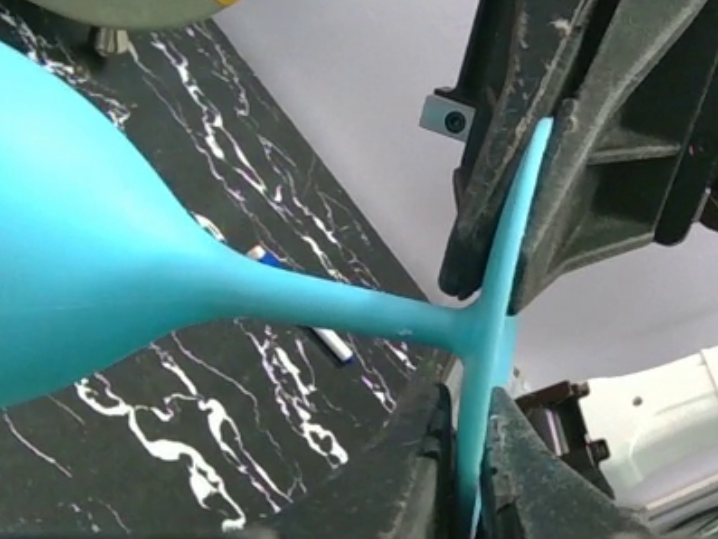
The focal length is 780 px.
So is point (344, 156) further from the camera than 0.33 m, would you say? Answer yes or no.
yes
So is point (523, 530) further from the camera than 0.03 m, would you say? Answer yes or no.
yes
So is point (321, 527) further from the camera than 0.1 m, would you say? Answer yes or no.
no
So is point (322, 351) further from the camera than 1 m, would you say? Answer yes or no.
no
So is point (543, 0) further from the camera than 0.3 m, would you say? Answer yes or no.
no
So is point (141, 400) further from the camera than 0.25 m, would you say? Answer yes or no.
yes
